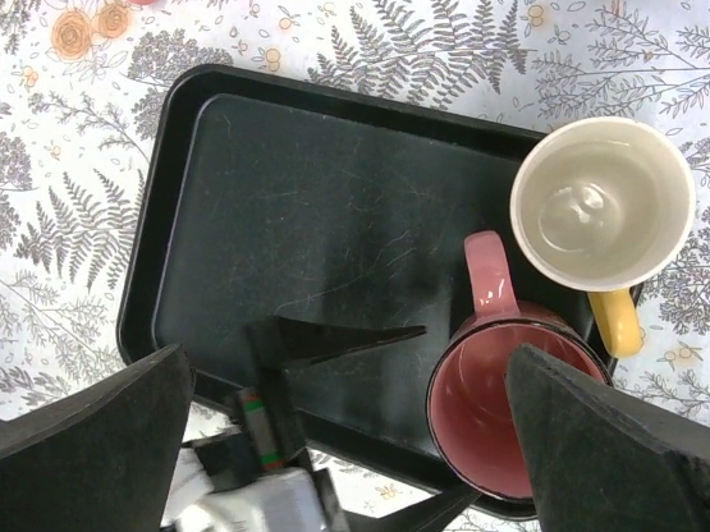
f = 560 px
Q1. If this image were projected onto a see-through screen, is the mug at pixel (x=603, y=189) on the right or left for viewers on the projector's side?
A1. right

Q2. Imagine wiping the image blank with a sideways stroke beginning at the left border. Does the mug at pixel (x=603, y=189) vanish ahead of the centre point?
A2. no

